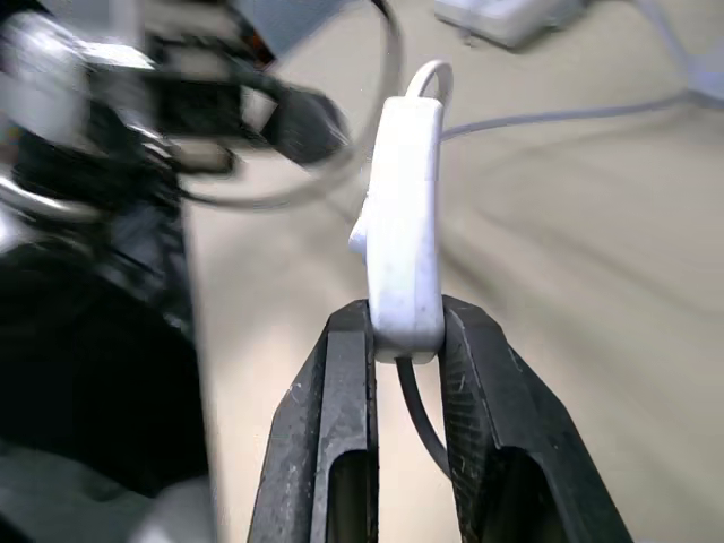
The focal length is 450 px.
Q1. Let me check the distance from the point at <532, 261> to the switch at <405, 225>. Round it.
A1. 17 centimetres

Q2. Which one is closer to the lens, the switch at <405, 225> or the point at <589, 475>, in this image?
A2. the point at <589, 475>

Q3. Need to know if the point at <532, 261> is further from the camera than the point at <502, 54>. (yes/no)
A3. no

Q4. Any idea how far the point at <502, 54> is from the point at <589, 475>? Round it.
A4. 40 centimetres

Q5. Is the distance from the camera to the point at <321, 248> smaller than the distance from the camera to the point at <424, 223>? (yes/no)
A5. no

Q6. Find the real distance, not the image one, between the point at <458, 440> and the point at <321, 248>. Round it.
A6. 28 centimetres

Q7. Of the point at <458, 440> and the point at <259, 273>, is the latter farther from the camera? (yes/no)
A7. yes

